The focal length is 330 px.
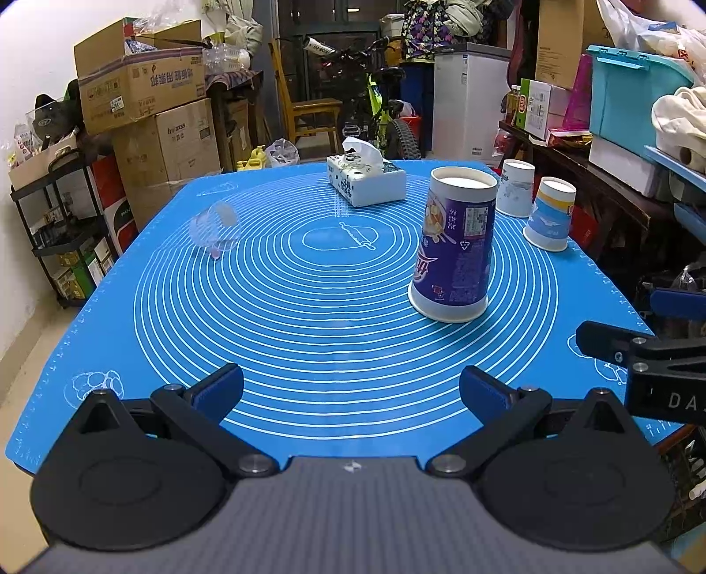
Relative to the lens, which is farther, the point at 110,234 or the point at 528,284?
the point at 110,234

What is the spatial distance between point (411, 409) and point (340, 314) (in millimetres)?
116

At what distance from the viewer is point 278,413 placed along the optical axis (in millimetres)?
221

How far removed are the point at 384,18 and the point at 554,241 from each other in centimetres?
277.1

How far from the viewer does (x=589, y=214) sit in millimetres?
814

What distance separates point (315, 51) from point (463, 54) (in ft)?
2.336

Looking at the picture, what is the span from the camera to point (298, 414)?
0.221 meters

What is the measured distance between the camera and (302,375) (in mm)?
250

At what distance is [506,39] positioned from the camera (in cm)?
152.2

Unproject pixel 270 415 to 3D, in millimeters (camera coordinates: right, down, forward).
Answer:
(-60, 90, 220)

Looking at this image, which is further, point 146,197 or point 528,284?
point 146,197

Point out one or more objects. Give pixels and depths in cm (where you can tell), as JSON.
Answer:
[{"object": "clear plastic cup", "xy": [214, 228]}, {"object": "blue mat", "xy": [309, 336], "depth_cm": 28.3}, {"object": "tall purple paper cup", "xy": [455, 247], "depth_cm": 25.3}, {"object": "white tissue box", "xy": [366, 181], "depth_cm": 46.7}, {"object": "bicycle", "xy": [380, 106], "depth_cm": 123.6}]

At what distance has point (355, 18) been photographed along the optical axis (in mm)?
2369

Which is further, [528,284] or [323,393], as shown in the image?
[528,284]

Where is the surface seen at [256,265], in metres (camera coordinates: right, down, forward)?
(-0.114, -0.029, 0.376)

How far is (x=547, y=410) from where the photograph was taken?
0.081 metres

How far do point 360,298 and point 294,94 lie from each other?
298.9 centimetres

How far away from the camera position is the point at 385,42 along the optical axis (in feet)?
4.303
